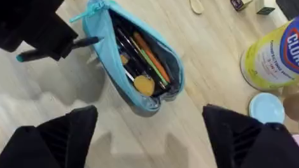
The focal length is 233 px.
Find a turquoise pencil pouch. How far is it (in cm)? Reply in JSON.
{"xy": [132, 60], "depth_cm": 42.4}
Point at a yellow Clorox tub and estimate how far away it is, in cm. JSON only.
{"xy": [289, 51], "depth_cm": 37.0}
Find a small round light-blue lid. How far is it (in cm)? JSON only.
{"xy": [266, 107], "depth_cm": 48.3}
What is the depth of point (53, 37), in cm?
22.1
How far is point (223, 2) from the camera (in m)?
0.520
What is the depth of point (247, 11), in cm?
52.9
